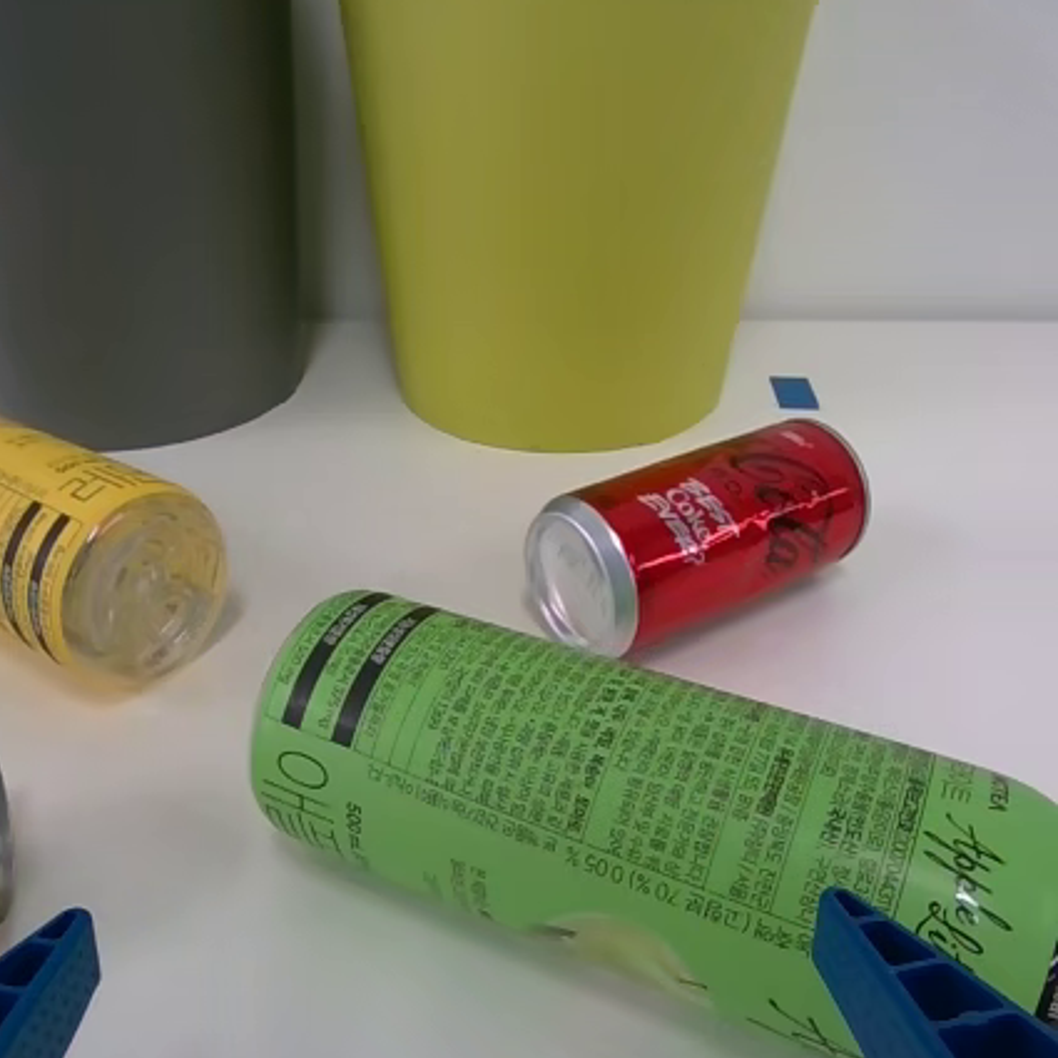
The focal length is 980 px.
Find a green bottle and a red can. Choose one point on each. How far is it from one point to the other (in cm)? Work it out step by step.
Green bottle: at (636, 805), depth ≈ 18.3 cm
Red can: at (698, 533), depth ≈ 28.7 cm
Difference across the image ≈ 7.3 cm
Depth difference = 28.7 − 18.3 = 10.4 cm
Straight-line distance = √(difference across the image² + depth difference²) = √(7.3² + 10.4²) = 12.7 cm
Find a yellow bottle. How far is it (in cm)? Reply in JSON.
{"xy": [23, 553], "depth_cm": 27.0}
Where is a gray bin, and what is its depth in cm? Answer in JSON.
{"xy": [100, 120], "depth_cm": 35.0}
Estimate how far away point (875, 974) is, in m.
0.12
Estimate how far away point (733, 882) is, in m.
0.17
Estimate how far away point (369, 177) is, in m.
0.41
